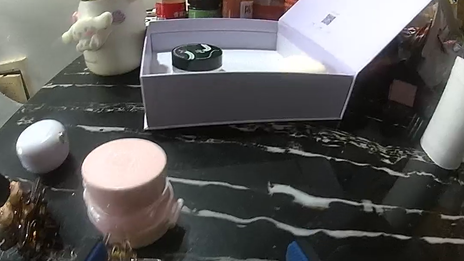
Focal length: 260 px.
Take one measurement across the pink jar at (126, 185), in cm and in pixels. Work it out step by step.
Physical span ≈ 7.0 cm
Endpoints: (113, 140), (145, 246)
Apparent span = √((145 − 113)² + (246 − 140)²) = 111 px
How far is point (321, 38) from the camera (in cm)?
29.1
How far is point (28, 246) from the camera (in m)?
0.154
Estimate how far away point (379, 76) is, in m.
0.330
